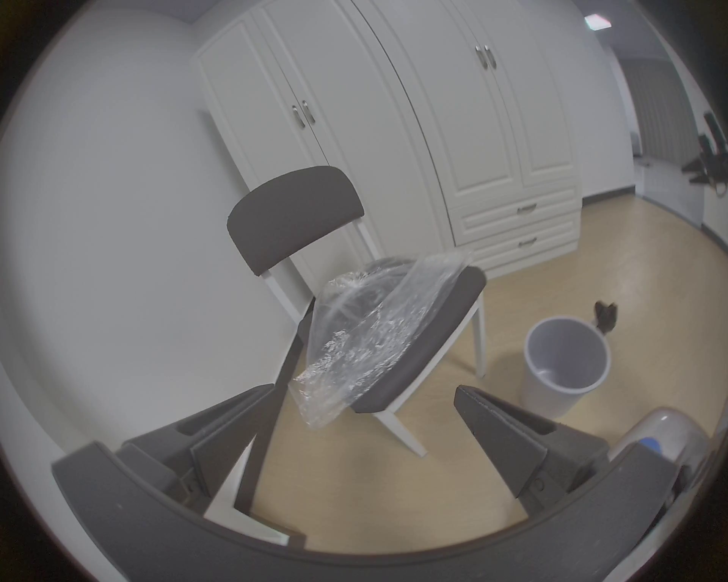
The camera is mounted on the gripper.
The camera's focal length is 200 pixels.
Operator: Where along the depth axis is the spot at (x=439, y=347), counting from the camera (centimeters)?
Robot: 30.5cm.
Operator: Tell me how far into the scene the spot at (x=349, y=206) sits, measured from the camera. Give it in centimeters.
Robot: 57.3cm.
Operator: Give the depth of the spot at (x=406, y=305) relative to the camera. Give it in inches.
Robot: 13.0in.
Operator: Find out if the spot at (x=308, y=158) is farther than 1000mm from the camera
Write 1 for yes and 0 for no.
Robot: 0
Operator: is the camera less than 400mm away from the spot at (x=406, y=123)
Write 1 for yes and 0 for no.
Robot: 0
